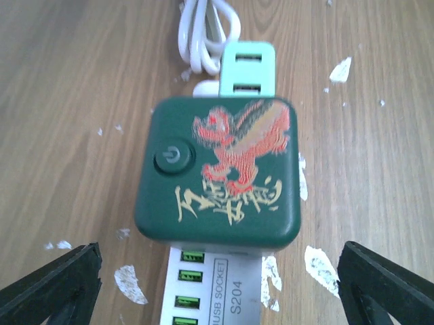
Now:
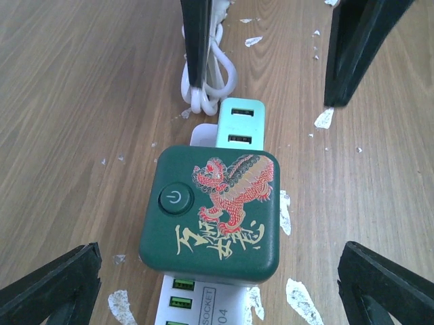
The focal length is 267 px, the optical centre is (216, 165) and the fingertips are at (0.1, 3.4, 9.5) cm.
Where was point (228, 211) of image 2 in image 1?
[237, 168]
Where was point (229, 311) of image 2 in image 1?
[244, 283]
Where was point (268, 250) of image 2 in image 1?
[288, 210]
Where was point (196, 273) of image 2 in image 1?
[203, 242]
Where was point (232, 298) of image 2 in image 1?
[247, 269]
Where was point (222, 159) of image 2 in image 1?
[226, 107]
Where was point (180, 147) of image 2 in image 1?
[176, 100]
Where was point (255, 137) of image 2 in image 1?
[264, 85]
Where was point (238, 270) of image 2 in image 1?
[252, 236]
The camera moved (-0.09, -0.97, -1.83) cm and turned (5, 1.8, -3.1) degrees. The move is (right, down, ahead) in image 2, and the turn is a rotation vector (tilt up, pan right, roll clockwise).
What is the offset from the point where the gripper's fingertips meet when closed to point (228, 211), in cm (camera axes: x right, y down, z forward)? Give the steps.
Match in image 1: (237, 168)
Lens distortion: small
With the camera's turn undone = (237, 168) rotated by (-5, -1.8, 3.1) degrees = (228, 192)
Parallax in y = 192 - 211 = -19 px
Pixels from centre = 192 - 165 = 27 px
Depth = (focal length · move down - pixels from centre · move ahead) / parallax = (267 · (-0.97) - 27 · (-1.83)) / (-19) = (-258.99 - (-49.41)) / (-19) = -209.58 / (-19) = 11.0 cm
Right of the camera = (x - centre x) · depth / focal length = (228 - 216) · 11.0 / 267 = 0.5 cm
Down from the camera = (y - centre y) · depth / focal length = (211 - 165) · 11.0 / 267 = 1.9 cm
From the fingertips = (right, down, depth) - fingertips = (0.5, 1.9, 11.0) - (0.1, 3.4, 9.5) = (0.4, -1.5, 1.5) cm
Between the fingers? no
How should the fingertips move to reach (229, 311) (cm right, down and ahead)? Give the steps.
Match in image 1: (244, 283)
Lens distortion: small
With the camera's turn undone = (244, 283) rotated by (-5, -1.8, 3.1) degrees = (229, 313)
Parallax in y = 313 - 311 = 2 px, too small to triangulate
Depth by eye ≈ 14.5 cm
Right of the camera = (x - centre x) · depth / focal length = (229 - 216) · 14.5 / 267 = 0.7 cm
Down from the camera = (y - centre y) · depth / focal length = (311 - 165) · 14.5 / 267 = 7.9 cm
From the fingertips = (right, down, depth) - fingertips = (0.7, 7.9, 14.5) - (0.1, 3.4, 9.5) = (0.6, 4.5, 5.0) cm
Between the fingers? no
